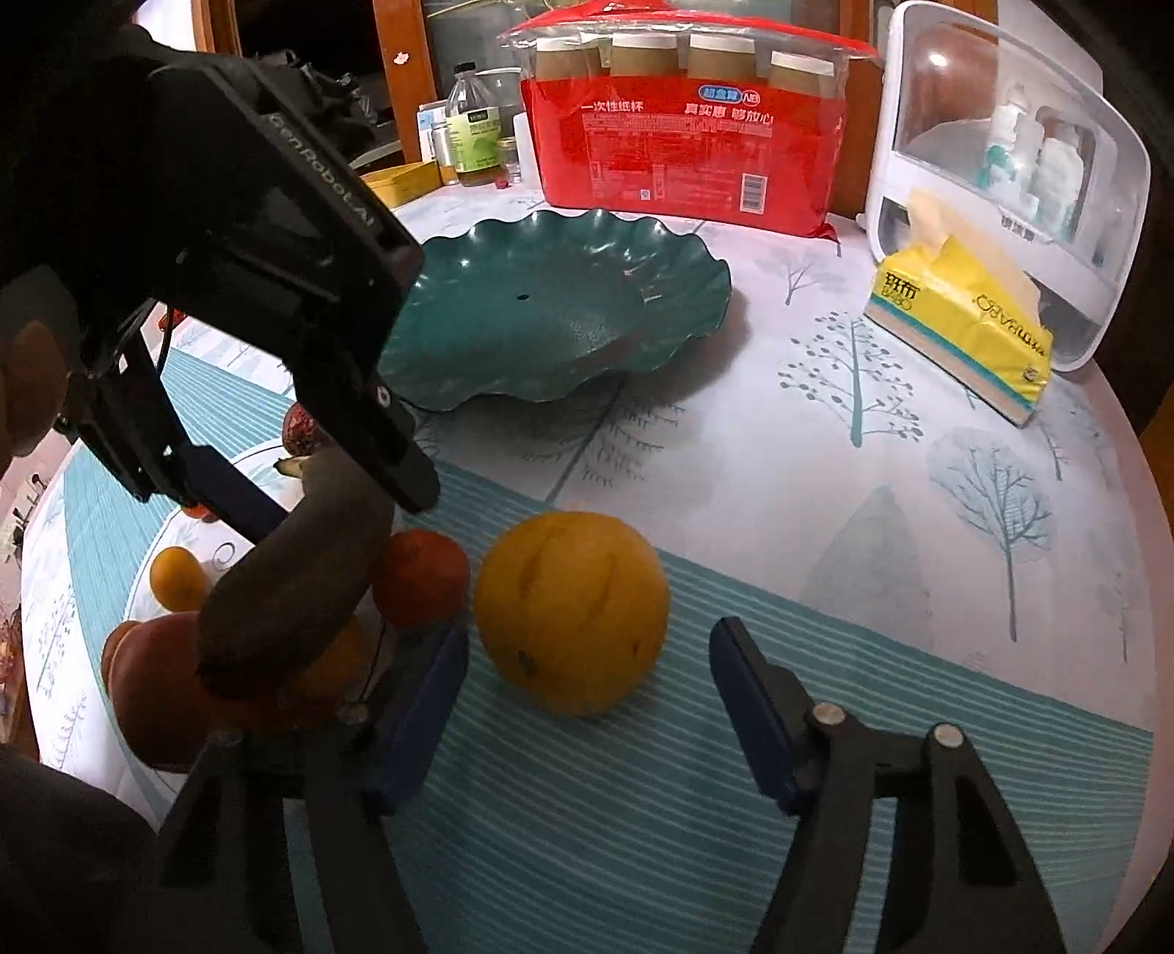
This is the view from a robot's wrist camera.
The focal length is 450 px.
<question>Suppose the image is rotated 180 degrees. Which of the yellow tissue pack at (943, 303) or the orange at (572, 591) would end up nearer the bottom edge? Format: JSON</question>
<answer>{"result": "the yellow tissue pack"}</answer>
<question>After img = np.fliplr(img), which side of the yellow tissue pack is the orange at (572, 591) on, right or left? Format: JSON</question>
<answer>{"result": "right"}</answer>
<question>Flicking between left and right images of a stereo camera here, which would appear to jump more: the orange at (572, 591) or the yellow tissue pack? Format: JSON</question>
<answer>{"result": "the orange"}</answer>
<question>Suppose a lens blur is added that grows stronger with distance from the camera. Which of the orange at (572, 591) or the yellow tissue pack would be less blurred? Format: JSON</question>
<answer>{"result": "the orange"}</answer>
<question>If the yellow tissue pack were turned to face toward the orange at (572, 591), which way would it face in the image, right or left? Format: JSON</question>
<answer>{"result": "left"}</answer>
